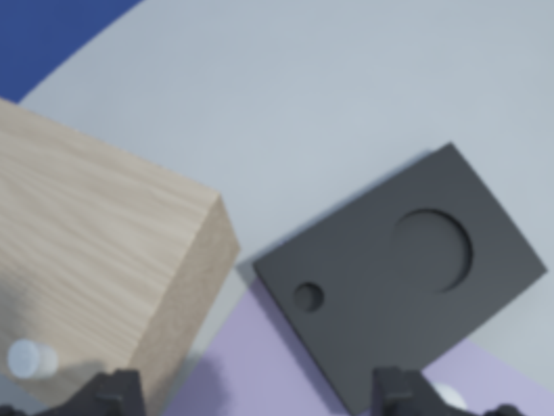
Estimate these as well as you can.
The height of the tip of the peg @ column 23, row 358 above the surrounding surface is 1.2 cm.
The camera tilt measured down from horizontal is 68°.
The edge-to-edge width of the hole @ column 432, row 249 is 3.7 cm.
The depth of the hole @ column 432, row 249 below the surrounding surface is 0.5 cm.
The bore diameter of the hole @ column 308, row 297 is 1.2 cm.
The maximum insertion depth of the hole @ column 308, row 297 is 0.7 cm.
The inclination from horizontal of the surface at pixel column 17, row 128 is 0°.
